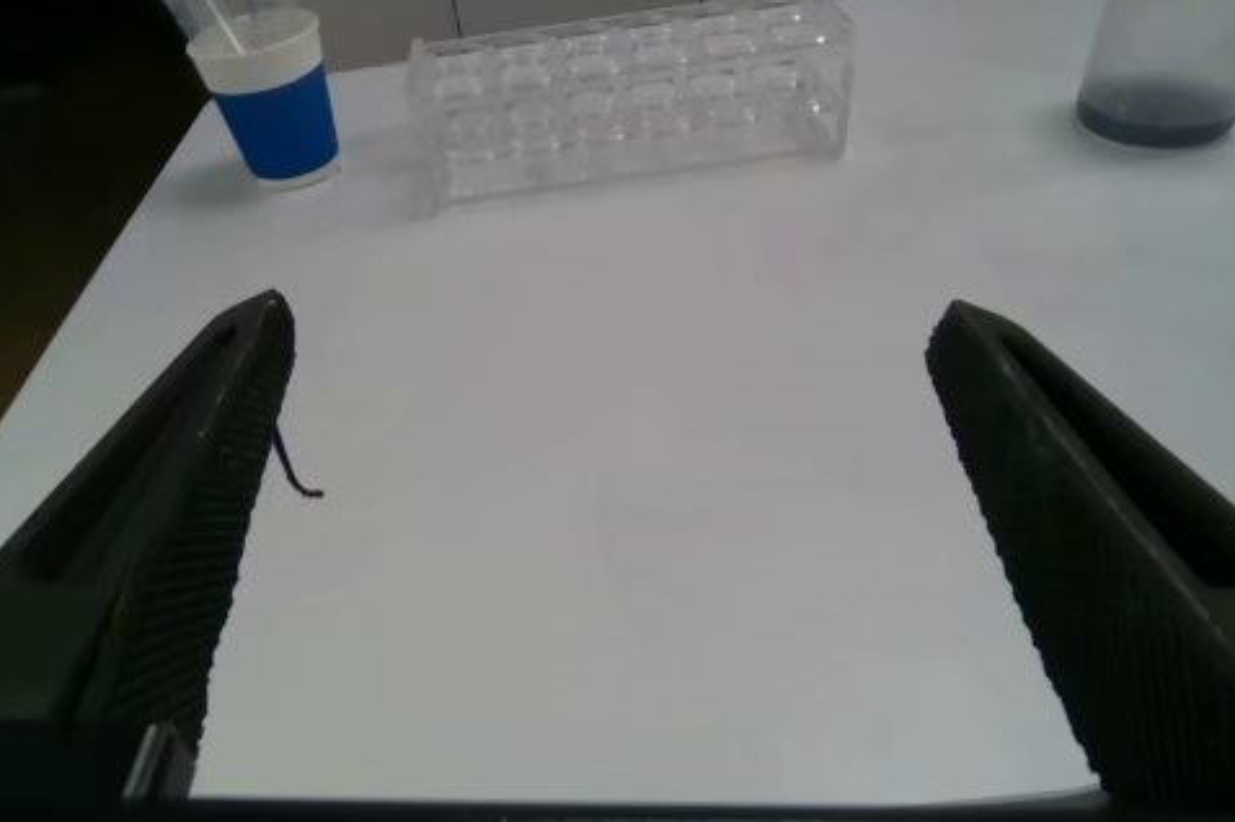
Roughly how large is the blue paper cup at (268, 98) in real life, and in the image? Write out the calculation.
Physical span ≈ 10.1 cm
Endpoints: (248, 18), (290, 186)
Span in the image = √((290 - 248)² + (186 - 18)²) = 173 px
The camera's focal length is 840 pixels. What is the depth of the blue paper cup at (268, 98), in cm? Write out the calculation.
Depth = focal length × physical span / span in the image = 840 × 10.1 / 173 = 49.0 cm
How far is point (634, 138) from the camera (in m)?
0.469
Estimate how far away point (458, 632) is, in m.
0.279
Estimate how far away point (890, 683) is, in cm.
24.6
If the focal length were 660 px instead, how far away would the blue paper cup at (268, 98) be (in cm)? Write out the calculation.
Depth = focal length × physical span / span in the image = 660 × 10.1 / 173 = 38.5 cm
